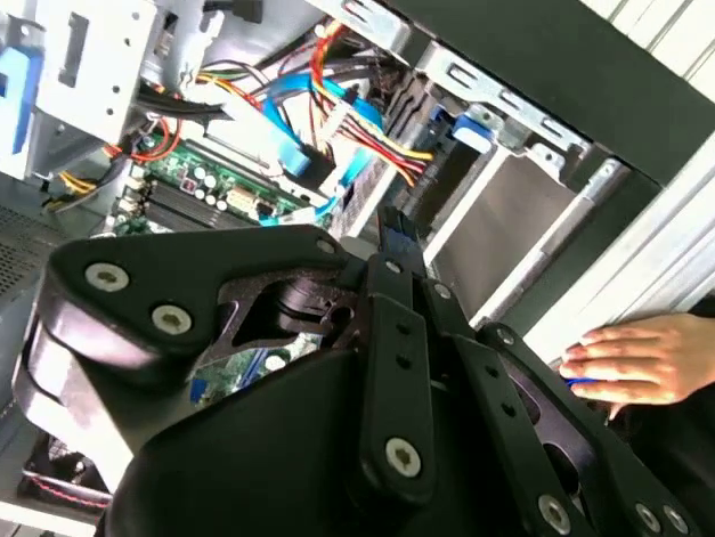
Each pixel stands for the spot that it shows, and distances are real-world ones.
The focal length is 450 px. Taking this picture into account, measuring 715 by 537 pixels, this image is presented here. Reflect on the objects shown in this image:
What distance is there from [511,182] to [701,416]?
49.4 centimetres

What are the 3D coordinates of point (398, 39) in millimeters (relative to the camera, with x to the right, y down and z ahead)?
(16, -88, 171)

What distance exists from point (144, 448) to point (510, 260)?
0.805 feet

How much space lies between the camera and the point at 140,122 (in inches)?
12.09

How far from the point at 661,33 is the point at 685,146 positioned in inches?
7.86

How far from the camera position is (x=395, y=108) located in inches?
10.95

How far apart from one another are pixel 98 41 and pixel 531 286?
0.217 metres

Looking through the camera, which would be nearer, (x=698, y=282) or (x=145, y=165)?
(x=145, y=165)

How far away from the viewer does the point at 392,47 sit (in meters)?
0.173

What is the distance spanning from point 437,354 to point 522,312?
0.453ft

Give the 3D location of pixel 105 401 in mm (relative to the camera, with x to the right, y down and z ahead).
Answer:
(-37, 20, 66)

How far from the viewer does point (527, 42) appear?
0.168 metres

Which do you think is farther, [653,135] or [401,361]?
[653,135]

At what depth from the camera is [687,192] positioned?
0.384 metres

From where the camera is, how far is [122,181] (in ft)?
1.183

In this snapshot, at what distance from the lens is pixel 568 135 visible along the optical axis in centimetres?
19.0

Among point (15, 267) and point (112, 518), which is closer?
point (112, 518)

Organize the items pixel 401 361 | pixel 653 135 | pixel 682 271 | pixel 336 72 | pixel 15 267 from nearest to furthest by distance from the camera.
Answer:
pixel 401 361 → pixel 653 135 → pixel 336 72 → pixel 15 267 → pixel 682 271

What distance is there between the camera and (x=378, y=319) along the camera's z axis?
9.2 cm

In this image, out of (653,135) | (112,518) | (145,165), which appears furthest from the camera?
(145,165)

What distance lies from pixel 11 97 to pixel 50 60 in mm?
21

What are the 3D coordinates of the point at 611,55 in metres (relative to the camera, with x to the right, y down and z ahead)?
(0.097, -0.082, 0.170)

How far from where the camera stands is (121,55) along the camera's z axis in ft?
0.581
